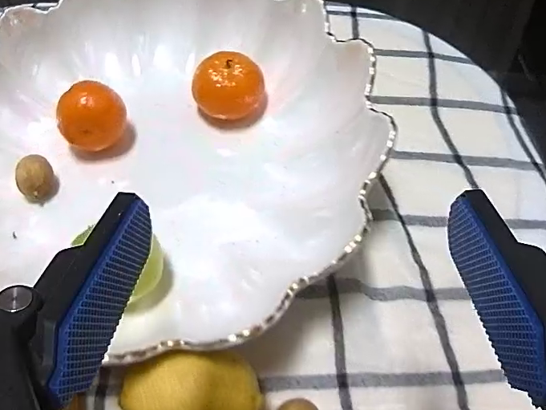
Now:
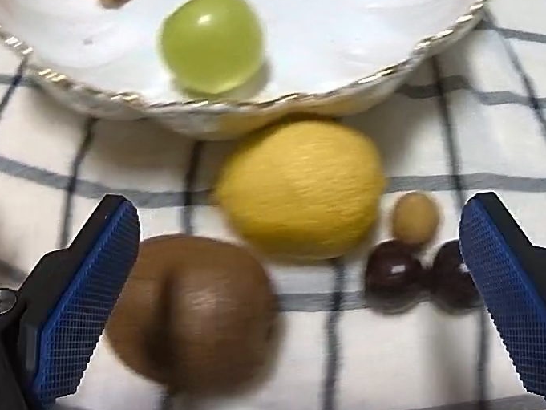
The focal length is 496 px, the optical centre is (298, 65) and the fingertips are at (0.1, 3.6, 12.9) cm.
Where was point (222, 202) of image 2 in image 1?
[125, 409]
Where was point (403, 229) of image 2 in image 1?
out of view
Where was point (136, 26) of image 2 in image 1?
[57, 225]
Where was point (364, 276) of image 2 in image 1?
out of view
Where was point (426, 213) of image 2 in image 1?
out of view
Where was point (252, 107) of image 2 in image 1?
[138, 354]
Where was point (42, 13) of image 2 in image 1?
out of view
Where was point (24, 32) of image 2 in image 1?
out of view
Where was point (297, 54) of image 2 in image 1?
[197, 265]
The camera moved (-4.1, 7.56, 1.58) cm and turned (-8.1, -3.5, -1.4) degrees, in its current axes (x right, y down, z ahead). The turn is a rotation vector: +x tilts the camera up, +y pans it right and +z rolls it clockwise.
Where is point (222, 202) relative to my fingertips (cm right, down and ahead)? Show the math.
Match in image 1: (125, 409)
Lens distortion: too large to triangulate
Depth by eye ~ 18.2 cm
Right of the camera ~ -2.9 cm
Down from the camera ~ 5.2 cm
Offset = (right, down, depth) - fingertips = (-2.9, 5.2, 18.2) - (0.1, 3.6, 12.9) = (-3.0, 1.6, 5.3) cm
Between the fingers? no
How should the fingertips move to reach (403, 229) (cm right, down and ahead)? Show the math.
Match in image 1: out of view, so can't triangulate
Depth by eye ~ 18.8 cm
Right of the camera ~ 4.2 cm
Down from the camera ~ 6.5 cm
Offset = (right, down, depth) - fingertips = (4.2, 6.5, 18.8) - (0.1, 3.6, 12.9) = (4.1, 2.9, 5.9) cm
Between the fingers? no
